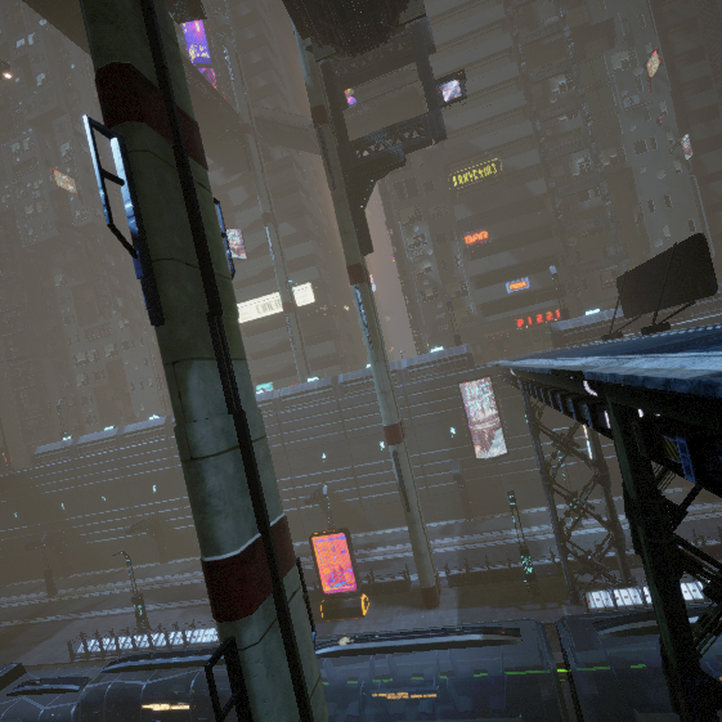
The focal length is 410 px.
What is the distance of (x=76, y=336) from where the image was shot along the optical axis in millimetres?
61273

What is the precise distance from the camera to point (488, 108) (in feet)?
139

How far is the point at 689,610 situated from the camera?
1009 centimetres

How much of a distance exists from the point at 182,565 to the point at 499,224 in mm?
45366

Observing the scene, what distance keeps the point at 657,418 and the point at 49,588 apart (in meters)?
50.6

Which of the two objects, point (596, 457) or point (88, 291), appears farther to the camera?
point (88, 291)

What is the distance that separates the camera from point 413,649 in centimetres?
1144

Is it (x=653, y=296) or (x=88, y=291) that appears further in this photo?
(x=88, y=291)

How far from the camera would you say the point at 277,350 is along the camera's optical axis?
5183 centimetres

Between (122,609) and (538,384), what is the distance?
34.8 metres

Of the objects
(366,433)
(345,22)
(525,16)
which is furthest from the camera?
(525,16)

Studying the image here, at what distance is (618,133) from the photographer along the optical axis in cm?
4229

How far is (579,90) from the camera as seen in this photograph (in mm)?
41136

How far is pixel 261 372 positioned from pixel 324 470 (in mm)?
18522

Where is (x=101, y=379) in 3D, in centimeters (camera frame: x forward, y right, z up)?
(6004, -3731, -277)

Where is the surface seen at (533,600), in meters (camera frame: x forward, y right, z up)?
(20.33, 8.81, -12.27)

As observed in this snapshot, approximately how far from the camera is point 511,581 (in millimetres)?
22534

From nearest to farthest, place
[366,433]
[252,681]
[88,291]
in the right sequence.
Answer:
1. [252,681]
2. [366,433]
3. [88,291]

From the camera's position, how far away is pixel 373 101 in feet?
132

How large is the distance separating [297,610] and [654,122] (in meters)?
53.4

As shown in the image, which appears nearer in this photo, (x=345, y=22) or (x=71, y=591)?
(x=345, y=22)

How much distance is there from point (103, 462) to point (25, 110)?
54.3m

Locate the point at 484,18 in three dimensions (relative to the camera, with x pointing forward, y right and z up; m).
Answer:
(42.65, 12.48, 34.33)
